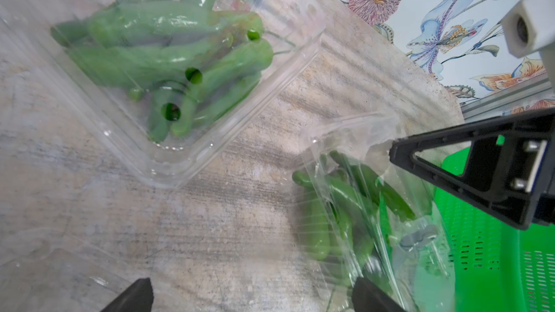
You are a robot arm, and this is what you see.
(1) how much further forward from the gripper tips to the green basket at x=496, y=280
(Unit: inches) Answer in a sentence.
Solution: Looking down the gripper's axis, the fingertips are behind the green basket at x=496, y=280 by 2.4in.
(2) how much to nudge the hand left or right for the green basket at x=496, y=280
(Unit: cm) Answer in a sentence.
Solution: The left/right displacement of the green basket at x=496, y=280 relative to the tool tip is 21.4cm right.
